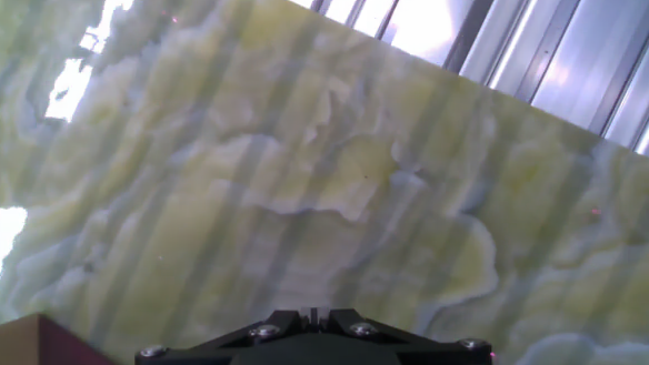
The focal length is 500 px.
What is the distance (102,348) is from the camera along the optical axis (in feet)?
0.969

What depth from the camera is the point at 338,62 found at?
27.5 centimetres

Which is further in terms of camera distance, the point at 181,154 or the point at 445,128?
the point at 181,154

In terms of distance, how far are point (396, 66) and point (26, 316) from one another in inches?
9.92

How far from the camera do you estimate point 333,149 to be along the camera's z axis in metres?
0.276

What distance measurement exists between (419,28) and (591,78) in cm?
9.1

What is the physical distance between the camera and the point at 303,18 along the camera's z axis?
0.278 meters

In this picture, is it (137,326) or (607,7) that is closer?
(607,7)

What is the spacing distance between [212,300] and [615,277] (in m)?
0.213

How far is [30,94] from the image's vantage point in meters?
0.301

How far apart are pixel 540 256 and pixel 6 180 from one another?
309mm

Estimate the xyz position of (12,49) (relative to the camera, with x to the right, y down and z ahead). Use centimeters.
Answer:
(-18.8, -8.0, 30.3)

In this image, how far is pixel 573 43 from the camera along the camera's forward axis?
0.849 ft

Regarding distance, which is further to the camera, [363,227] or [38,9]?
[38,9]

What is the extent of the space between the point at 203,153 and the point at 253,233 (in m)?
0.054

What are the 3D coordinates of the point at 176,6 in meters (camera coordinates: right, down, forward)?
(-0.085, -0.101, 0.288)

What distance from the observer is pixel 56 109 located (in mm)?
299

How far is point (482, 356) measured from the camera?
0.117 meters

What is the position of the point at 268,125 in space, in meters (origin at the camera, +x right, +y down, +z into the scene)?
(-0.031, -0.032, 0.281)

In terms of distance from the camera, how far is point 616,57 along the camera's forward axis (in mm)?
256

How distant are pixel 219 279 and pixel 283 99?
108 mm
